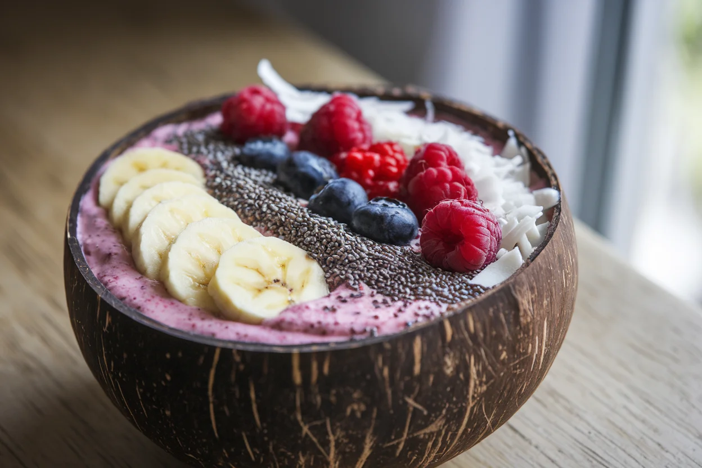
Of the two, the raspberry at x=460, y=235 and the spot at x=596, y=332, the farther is the spot at x=596, y=332.
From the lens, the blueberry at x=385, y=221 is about 0.288 meters away.
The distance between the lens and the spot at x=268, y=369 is 0.251 meters.
